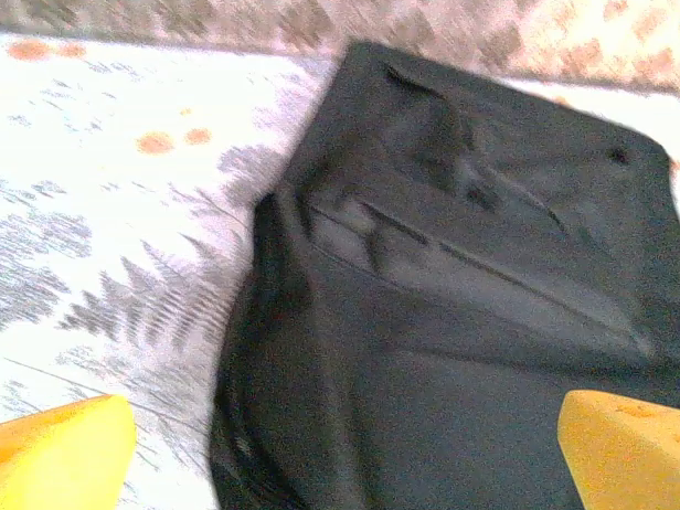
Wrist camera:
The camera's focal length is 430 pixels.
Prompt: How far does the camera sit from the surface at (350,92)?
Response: I'd say 31.6 centimeters.

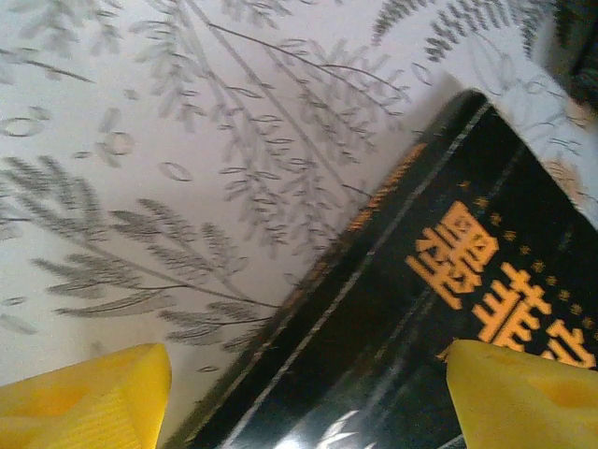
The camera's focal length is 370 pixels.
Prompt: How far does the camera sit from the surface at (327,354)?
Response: I'd say 10.2 centimeters.

